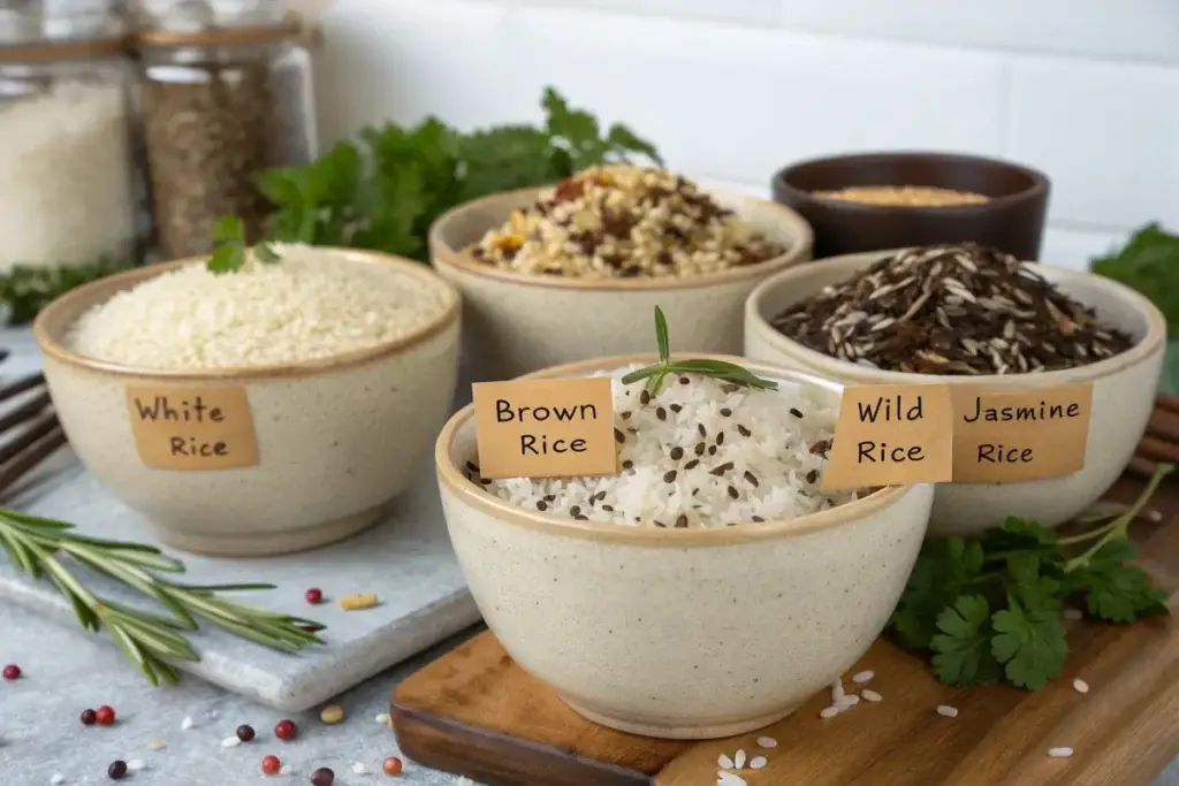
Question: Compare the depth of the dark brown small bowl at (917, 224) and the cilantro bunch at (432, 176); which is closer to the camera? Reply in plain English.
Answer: The closer one is the dark brown small bowl.

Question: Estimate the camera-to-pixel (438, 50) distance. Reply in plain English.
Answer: Somewhere near 103.6 cm.

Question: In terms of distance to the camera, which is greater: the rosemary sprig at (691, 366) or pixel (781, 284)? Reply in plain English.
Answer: pixel (781, 284)

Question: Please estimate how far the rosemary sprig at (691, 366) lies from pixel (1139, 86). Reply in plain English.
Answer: About 32.9 cm, straight-line.

